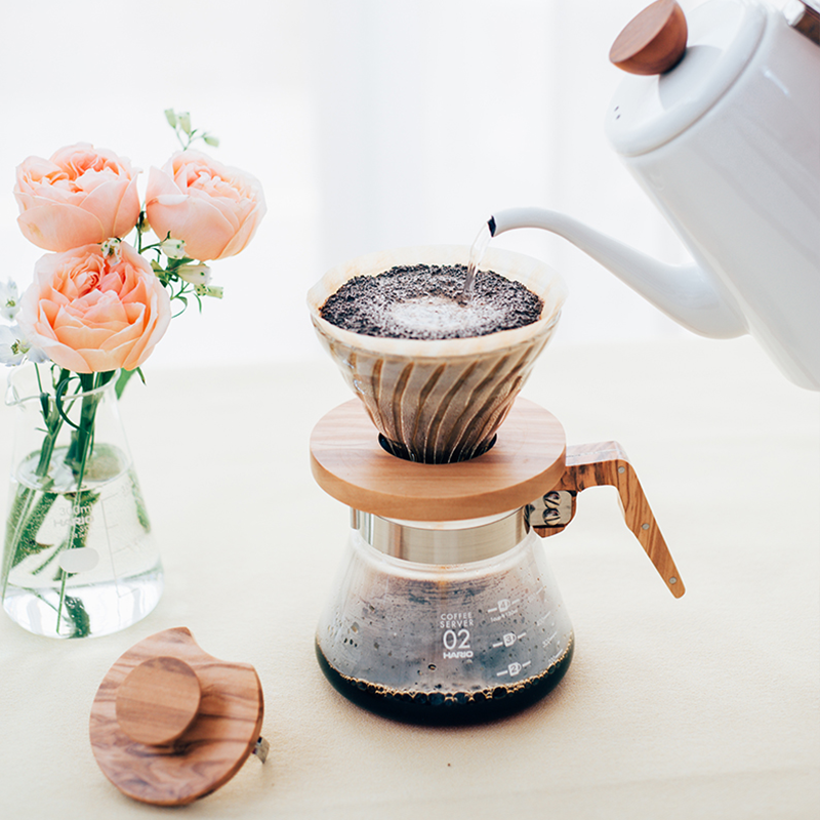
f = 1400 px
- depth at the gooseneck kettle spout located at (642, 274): 677 mm
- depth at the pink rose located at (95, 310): 646 mm
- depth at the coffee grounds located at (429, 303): 661 mm
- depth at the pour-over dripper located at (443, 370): 618 mm
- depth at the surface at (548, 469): 658 mm
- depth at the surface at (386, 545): 669 mm
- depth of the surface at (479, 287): 681 mm
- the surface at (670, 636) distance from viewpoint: 730 mm
